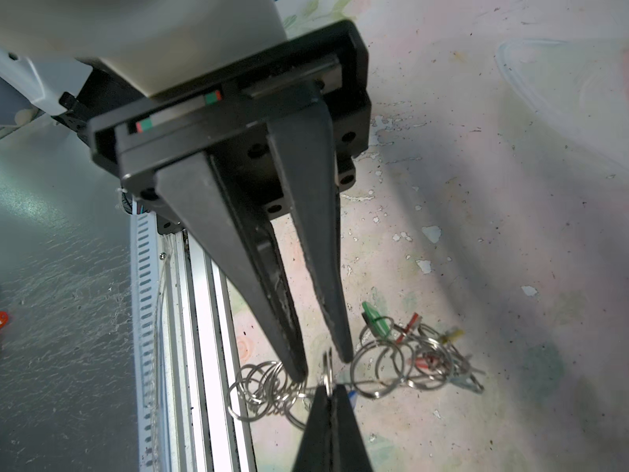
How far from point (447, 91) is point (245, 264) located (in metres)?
0.360

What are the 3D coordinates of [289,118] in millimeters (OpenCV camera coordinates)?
(-8, -35, 88)

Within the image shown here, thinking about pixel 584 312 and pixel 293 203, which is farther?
pixel 584 312

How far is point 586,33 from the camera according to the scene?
0.306 metres

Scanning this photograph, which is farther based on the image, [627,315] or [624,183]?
[624,183]

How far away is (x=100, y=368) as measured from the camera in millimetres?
349

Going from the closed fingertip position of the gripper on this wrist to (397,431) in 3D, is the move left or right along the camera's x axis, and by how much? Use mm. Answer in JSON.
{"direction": "right", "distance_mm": 72}

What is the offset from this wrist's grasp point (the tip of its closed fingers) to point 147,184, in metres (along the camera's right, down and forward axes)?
(-0.059, -0.070, 0.000)

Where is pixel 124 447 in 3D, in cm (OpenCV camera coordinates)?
(-21.7, 22.7, 30.6)

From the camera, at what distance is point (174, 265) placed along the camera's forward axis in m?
0.368

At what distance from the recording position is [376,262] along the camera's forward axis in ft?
0.950

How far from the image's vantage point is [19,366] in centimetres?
39.0

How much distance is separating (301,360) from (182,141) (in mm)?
80

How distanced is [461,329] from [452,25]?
37.6cm

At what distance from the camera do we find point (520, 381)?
0.219 metres

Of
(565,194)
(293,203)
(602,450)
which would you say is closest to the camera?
(293,203)

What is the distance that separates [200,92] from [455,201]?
0.272 metres

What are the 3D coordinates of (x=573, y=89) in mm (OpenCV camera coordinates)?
(289, -154, 289)

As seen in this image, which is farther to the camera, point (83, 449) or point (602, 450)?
point (83, 449)

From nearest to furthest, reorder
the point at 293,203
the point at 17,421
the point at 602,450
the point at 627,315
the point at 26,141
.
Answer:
the point at 293,203 → the point at 602,450 → the point at 627,315 → the point at 17,421 → the point at 26,141

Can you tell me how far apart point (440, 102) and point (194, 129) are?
33.5 centimetres

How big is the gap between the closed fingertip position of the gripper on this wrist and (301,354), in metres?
0.017

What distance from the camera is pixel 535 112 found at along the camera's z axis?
0.292 metres

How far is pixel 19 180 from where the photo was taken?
1.761 feet

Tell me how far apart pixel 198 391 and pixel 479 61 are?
0.506 metres

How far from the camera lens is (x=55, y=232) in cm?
46.0

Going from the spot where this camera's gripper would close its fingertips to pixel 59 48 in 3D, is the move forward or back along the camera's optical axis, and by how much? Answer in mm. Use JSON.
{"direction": "back", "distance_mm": 31}
